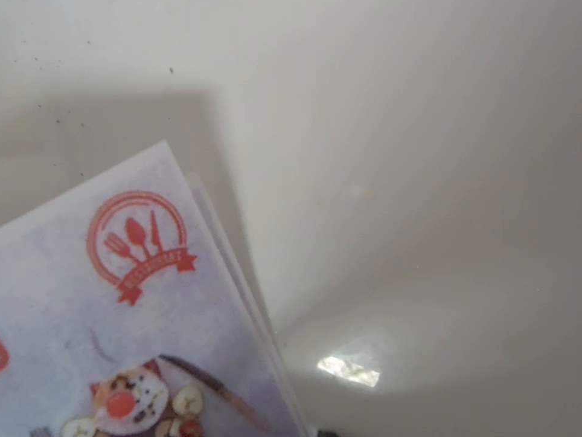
> What depth would a depth sensor at the camera report for pixel <83, 74>?
Pixel <83, 74> lies at roughly 11.3 cm from the camera.
> Tell me the distance from the viewpoint to pixel <459, 372>.
Pixel <459, 372> sits 7.8 cm from the camera.
> From where this photo was taken, how far away is pixel <409, 185>?
Along the camera's viewing axis, pixel <409, 185> is 7.6 cm out.
> Given pixel <568, 225> and pixel <340, 301>, return the one closer to the camera.
Looking at pixel <568, 225> and pixel <340, 301>, the camera sits closer to pixel <568, 225>.
> Find the distance between pixel <383, 133> and the camera.
Pixel <383, 133> has a depth from the camera of 7.6 cm.
> For this image, determine the depth of pixel <414, 148>.
Pixel <414, 148> sits 7.4 cm from the camera.
